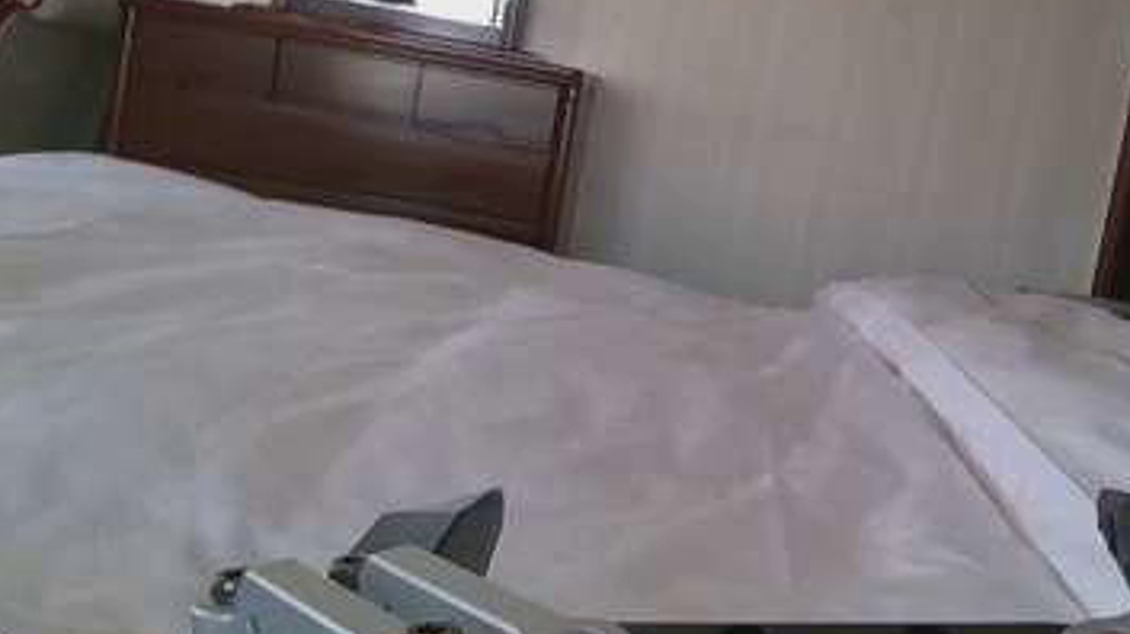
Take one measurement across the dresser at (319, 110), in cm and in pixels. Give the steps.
Physical size ≈ 114.4 cm
Opposite edges: (118, 72), (571, 158)
Apparent size = √((571 - 118)² + (158 - 72)²) = 461 px
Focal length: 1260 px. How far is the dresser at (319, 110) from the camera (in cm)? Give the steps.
Distance from the camera = focal length · physical size / apparent size = 1260 · 114.4 / 461 = 312.7 cm
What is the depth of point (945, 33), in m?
3.667
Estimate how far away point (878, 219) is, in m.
3.708
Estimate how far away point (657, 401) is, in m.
0.906
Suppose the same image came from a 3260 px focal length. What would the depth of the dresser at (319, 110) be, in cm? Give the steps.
Distance from the camera = focal length · physical size / apparent size = 3260 · 114.4 / 461 = 809.0 cm
